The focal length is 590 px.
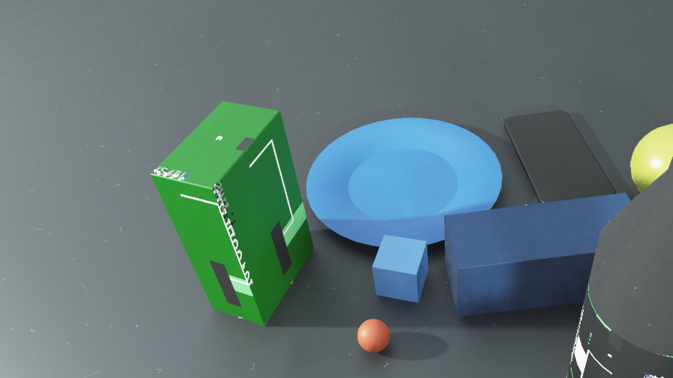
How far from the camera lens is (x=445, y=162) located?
26.01 inches

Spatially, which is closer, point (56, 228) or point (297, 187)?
point (297, 187)

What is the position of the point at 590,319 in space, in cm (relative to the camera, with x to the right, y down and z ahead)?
(14.6, 7.5, 33.8)

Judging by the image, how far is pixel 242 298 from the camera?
1.695 feet

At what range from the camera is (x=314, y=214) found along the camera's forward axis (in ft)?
2.079

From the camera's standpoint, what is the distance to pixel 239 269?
0.483m

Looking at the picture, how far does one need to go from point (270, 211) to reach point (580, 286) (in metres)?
0.268

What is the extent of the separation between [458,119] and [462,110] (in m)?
0.019

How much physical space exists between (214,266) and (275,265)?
0.187 feet

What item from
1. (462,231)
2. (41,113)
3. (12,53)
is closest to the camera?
(462,231)

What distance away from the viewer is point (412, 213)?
609 mm

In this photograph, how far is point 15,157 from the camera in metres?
0.797

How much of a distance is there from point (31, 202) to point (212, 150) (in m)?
0.384

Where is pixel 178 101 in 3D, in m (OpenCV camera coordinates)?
(-0.227, -0.126, 0.846)

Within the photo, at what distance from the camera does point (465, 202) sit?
1.971ft

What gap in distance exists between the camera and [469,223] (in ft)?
1.655
